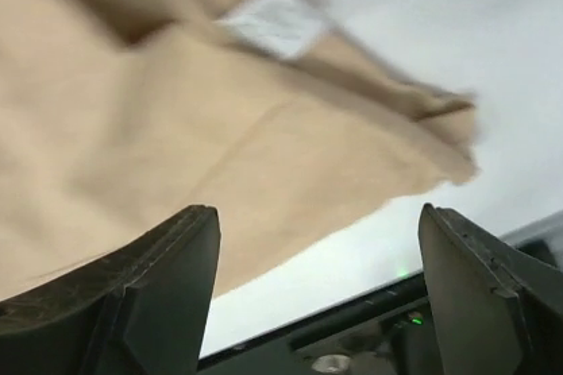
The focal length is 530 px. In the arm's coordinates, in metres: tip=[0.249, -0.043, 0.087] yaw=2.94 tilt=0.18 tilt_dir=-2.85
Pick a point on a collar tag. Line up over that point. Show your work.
Collar tag: at (273, 20)
Spot straight below the gripper: (278, 43)
Offset right in the picture ≈ -0.001 m
Offset up in the picture ≈ 0.010 m
Picture right, in the arm's axes = (cos(yaw), sin(yaw)) = (cos(2.94), sin(2.94)) = (-0.980, 0.200)
Picture up, in the arm's axes = (-sin(yaw), cos(yaw)) = (-0.200, -0.980)
Move = offset right × picture right + offset up × picture up = -0.001 × (-0.980, 0.200) + 0.010 × (-0.200, -0.980) = (-0.001, -0.010) m
Goal = tip + move = (0.249, -0.043) + (-0.001, -0.010) = (0.248, -0.053) m
Length of the move = √((-0.001)² + (-0.010)²) = 0.010 m
Lined up before moving (within 0.02 m)? 0.010 < 0.02, so yes
